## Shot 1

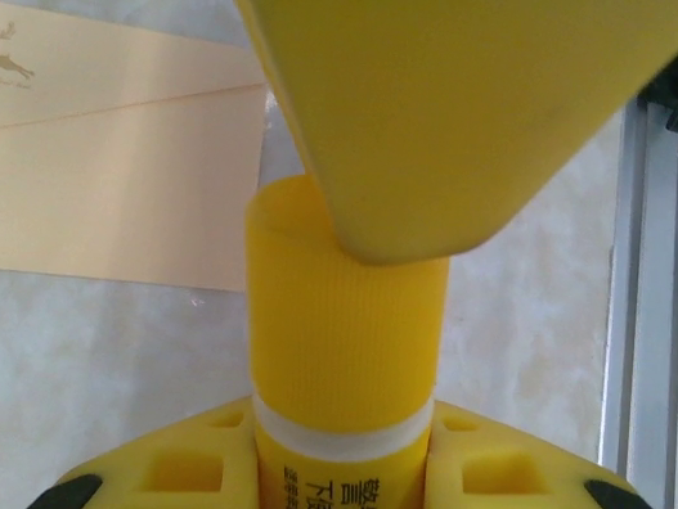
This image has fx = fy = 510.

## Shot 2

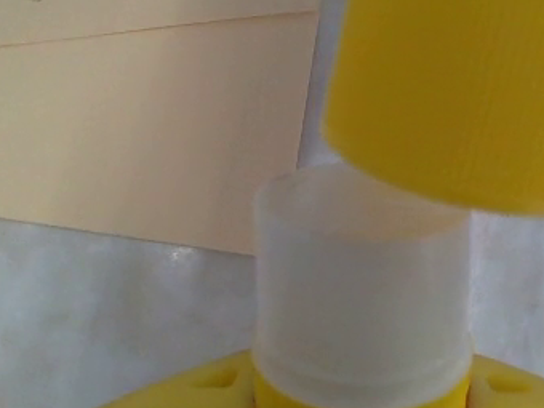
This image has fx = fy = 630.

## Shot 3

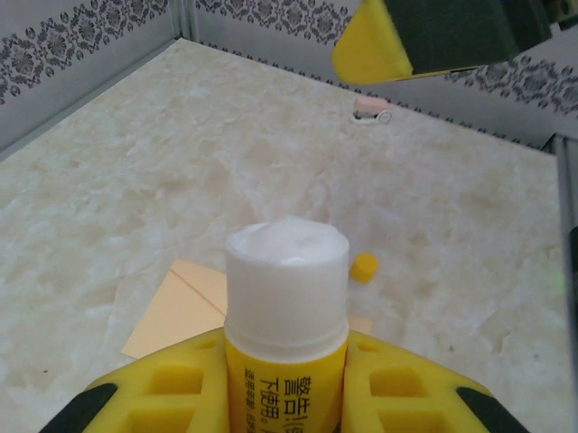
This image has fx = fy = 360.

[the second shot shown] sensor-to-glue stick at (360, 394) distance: 0.063 m
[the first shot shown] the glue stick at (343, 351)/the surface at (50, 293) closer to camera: the glue stick at (343, 351)
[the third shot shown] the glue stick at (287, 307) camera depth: 0.061 m
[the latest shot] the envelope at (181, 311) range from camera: 0.355 m
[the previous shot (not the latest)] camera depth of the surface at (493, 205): 0.046 m
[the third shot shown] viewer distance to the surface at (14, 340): 0.326 m
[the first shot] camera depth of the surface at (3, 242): 0.191 m
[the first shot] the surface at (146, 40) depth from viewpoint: 0.215 m
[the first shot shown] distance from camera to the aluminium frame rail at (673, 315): 0.267 m
